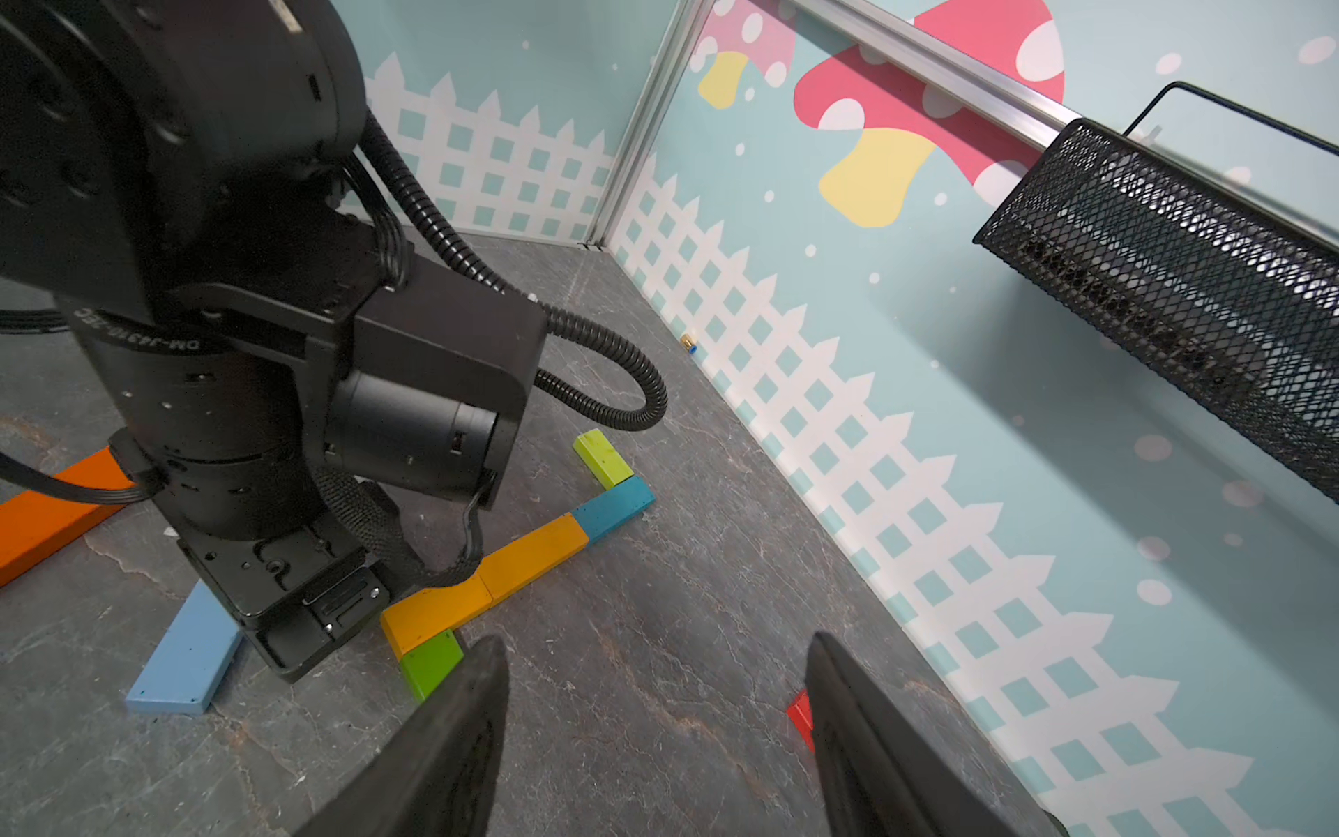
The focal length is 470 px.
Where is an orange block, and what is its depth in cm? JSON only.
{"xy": [555, 542], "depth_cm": 37.5}
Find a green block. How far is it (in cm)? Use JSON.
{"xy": [593, 446], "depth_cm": 46.7}
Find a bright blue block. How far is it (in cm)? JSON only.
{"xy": [174, 687], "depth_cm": 22.5}
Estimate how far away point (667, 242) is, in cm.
77.8
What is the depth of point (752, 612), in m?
0.442
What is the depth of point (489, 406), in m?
0.144
